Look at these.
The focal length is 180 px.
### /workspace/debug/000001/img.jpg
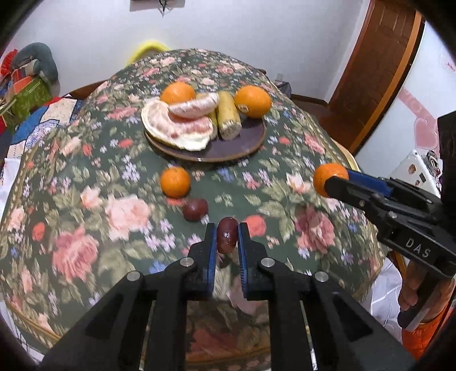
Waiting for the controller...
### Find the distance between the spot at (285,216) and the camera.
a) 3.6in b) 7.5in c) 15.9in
b)

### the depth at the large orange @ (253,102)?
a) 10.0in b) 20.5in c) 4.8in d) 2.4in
a)

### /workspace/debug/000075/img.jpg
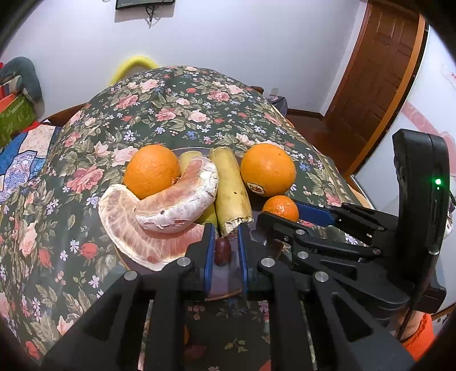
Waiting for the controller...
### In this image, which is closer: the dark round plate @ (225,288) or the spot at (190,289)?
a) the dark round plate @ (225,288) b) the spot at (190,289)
b)

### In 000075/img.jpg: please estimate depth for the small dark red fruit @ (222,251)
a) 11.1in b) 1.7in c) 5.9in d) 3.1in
c)

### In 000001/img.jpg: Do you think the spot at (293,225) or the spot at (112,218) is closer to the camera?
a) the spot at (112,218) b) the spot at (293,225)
a)

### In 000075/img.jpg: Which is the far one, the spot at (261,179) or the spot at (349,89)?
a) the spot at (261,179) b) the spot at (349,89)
b)

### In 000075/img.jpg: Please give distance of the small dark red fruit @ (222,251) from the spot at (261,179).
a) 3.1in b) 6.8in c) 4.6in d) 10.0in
a)

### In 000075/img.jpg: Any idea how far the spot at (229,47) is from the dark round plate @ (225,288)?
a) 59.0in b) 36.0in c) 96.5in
a)

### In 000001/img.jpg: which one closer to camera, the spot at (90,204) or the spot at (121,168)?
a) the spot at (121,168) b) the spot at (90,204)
b)

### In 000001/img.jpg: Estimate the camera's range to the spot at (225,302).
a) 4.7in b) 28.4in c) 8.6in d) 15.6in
a)

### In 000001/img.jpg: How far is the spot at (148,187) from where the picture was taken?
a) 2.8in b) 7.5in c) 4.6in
b)

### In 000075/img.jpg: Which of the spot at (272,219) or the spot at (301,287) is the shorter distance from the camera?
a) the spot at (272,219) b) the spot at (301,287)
b)

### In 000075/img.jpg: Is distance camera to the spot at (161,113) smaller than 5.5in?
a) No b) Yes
a)

